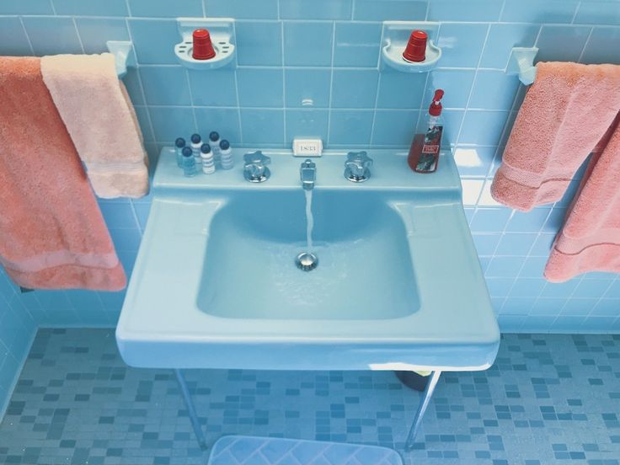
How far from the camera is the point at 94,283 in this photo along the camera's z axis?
153cm

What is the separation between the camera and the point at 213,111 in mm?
1228

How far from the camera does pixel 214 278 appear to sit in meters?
1.17

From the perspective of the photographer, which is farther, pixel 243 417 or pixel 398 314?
pixel 243 417

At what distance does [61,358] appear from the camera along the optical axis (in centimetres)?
191

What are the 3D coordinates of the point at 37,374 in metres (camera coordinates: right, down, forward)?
(-1.00, 0.52, 1.87)

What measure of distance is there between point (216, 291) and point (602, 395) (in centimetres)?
154

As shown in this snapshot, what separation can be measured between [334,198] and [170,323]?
0.51 meters

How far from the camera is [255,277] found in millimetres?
1284

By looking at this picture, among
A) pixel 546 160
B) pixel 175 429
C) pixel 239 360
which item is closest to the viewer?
pixel 239 360

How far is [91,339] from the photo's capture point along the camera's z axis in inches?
77.0

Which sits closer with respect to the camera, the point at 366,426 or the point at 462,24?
the point at 462,24

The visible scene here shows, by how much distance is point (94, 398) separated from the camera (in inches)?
71.3

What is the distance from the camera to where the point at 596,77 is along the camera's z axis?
106 cm

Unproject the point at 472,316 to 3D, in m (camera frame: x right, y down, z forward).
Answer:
(0.33, 0.17, 1.02)

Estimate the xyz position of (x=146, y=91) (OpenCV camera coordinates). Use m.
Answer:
(-0.38, -0.33, 1.19)

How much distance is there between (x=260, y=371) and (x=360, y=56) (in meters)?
1.23

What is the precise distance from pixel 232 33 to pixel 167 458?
1.36 metres

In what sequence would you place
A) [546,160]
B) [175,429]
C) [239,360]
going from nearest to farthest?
[239,360], [546,160], [175,429]

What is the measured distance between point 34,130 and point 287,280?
683 millimetres

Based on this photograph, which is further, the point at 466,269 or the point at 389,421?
the point at 389,421

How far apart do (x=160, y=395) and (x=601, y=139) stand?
5.23 feet

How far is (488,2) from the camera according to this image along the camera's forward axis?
1.03 m
